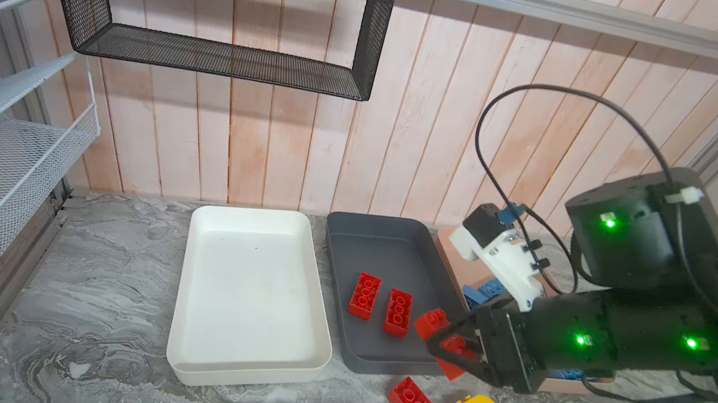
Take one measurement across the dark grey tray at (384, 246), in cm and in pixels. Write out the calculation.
True size ≈ 18.4 cm
Edges: (337, 299), (453, 285)
Size in pixels = √((453 − 337)² + (299 − 285)²) = 117 px
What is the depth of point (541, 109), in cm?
62.7
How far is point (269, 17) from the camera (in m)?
0.510
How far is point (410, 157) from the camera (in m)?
0.663
